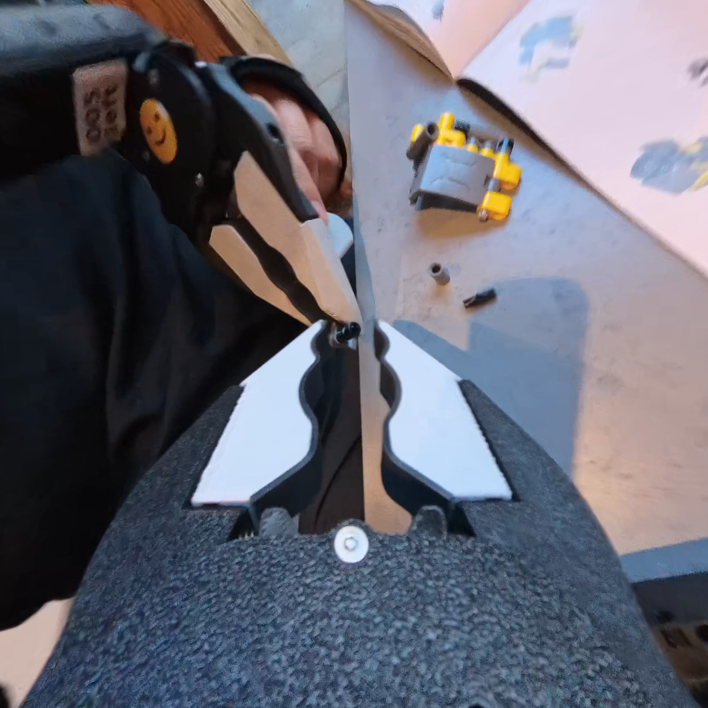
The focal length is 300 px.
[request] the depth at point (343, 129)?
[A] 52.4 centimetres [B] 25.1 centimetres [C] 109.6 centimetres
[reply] C
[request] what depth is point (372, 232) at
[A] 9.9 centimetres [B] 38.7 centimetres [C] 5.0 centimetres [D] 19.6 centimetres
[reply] D
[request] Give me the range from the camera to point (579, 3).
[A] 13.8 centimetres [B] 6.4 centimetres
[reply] A
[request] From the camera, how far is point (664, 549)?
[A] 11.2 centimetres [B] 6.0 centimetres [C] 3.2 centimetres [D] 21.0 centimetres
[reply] A
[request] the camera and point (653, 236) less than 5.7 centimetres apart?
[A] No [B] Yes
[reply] A
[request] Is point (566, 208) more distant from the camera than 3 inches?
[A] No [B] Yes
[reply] B
